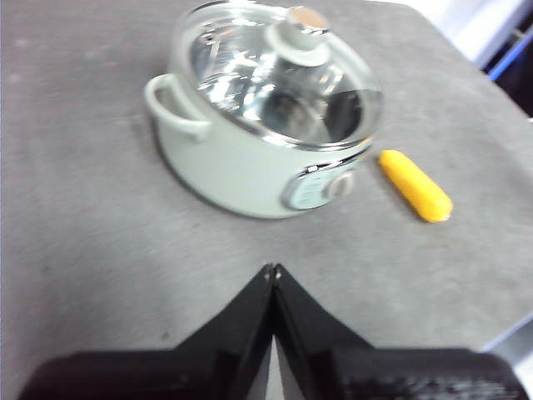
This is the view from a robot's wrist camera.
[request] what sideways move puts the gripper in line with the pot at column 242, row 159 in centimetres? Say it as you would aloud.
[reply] left by three centimetres
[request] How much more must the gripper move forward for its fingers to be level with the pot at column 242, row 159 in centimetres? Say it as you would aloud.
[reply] twenty-four centimetres
